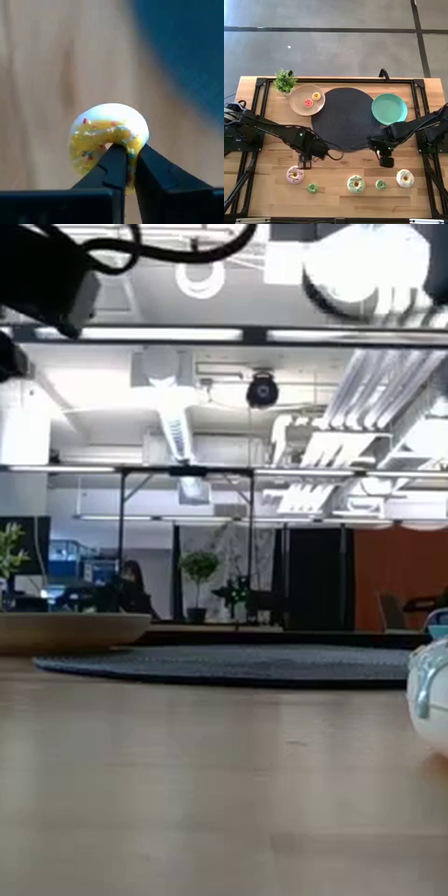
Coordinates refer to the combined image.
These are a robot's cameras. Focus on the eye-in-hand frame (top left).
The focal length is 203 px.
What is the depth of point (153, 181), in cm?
6.6
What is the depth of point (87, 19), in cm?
15.0
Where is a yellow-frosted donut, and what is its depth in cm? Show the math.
Position in the image: (99, 137)
Edges: (70, 131), (140, 150)
Size in pixels = √((140 - 70)² + (150 - 131)²) = 73 px
Actual size ≈ 3.6 cm
Distance = focal length × actual size / size in pixels = 203 × 3.6 / 73 = 10.0 cm
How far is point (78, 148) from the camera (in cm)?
9.9
